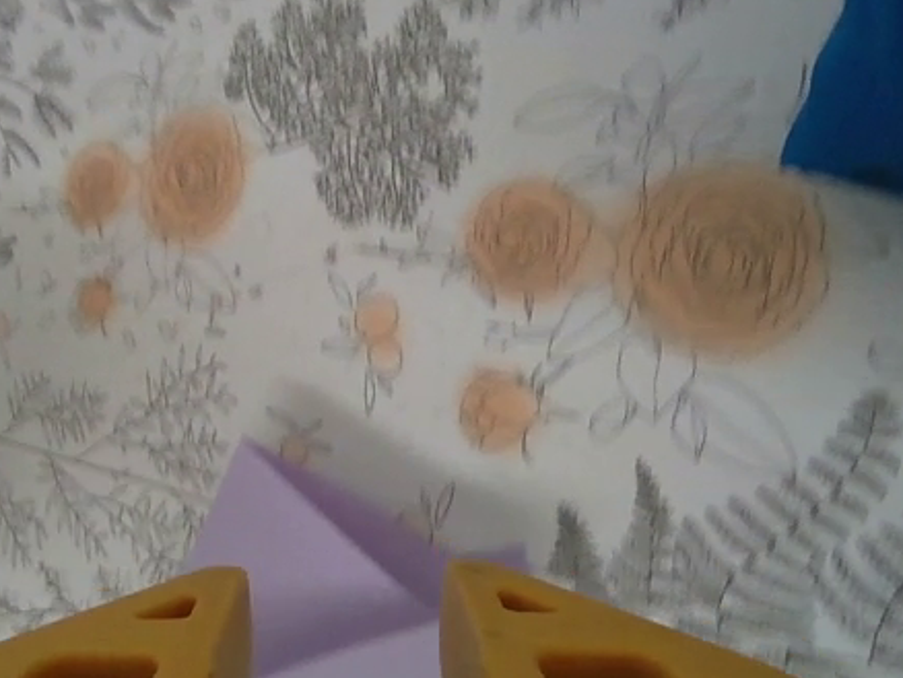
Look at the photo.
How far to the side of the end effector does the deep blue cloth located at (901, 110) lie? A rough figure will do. 8 centimetres to the right.
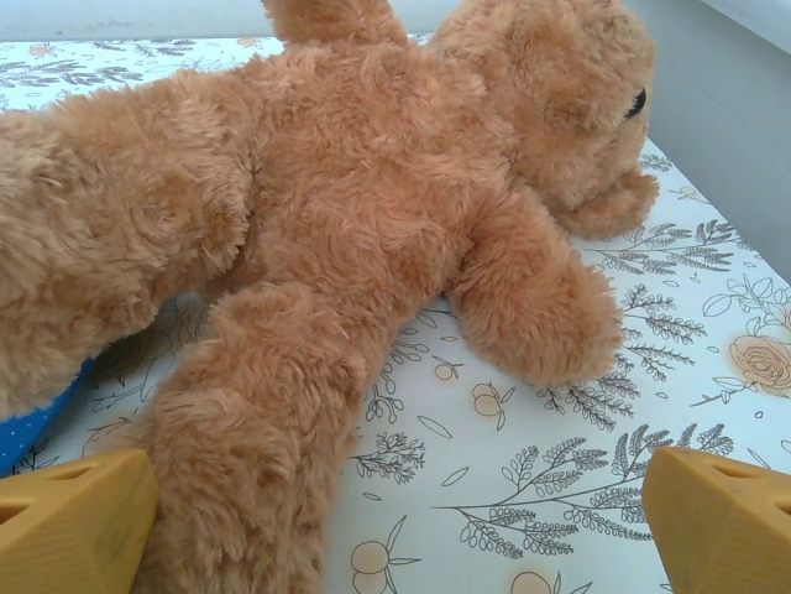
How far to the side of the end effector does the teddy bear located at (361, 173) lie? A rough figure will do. 1 centimetre to the left.
